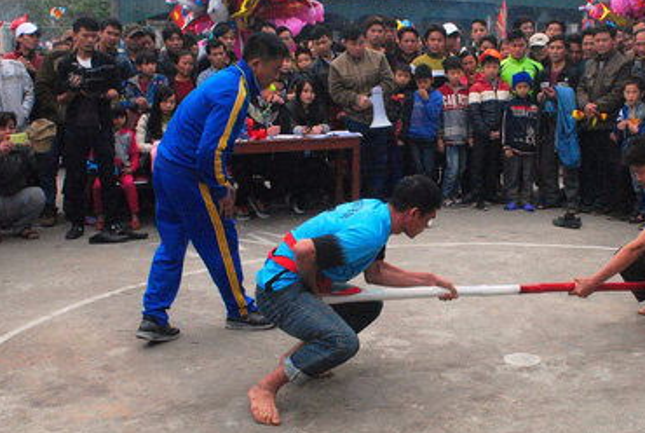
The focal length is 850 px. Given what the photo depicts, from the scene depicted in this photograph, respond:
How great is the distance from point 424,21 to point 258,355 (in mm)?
25905

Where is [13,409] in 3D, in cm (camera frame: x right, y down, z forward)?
(-144, 90, 423)

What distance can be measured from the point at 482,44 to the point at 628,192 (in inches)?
114

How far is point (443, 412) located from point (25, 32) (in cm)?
737

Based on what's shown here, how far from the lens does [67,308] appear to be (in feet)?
19.1

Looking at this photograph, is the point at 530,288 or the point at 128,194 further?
the point at 128,194

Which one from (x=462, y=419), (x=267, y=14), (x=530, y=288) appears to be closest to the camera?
(x=462, y=419)

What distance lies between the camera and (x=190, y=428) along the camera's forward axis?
3936 mm

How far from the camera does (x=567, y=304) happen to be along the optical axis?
5.60 m

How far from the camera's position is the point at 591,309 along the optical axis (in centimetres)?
549

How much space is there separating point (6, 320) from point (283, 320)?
240 centimetres

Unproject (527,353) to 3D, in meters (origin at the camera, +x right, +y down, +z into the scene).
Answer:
(1.14, 0.76, 4.69)

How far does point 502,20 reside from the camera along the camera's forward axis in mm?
15214

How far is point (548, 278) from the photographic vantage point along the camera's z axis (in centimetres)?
621

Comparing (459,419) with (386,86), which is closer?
(459,419)

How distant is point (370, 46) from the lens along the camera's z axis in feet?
31.4

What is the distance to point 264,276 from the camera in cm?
412

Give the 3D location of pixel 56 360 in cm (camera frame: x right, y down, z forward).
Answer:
(-143, 78, 486)

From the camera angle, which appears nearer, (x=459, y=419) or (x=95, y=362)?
(x=459, y=419)

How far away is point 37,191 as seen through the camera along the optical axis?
26.7 feet

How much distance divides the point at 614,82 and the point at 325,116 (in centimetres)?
308

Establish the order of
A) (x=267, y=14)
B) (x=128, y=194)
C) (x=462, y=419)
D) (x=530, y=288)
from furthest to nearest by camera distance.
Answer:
(x=267, y=14)
(x=128, y=194)
(x=530, y=288)
(x=462, y=419)

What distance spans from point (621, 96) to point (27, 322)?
19.4 feet
